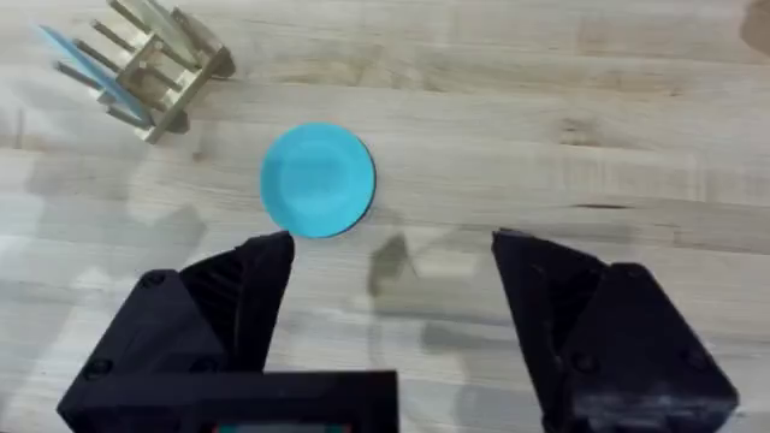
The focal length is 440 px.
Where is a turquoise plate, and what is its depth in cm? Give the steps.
Pixel: (319, 179)
Edges: (260, 180), (375, 180)
Size in the image = 375 - 260 = 115 px
True size ~ 11.5 cm
Distance = focal length * true size / size in the image = 440 * 11.5 / 115 = 44.0 cm
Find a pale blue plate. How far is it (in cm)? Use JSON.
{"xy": [81, 60], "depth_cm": 34.4}
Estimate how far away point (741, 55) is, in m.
0.423
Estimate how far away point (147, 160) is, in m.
0.456
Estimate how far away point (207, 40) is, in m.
0.464
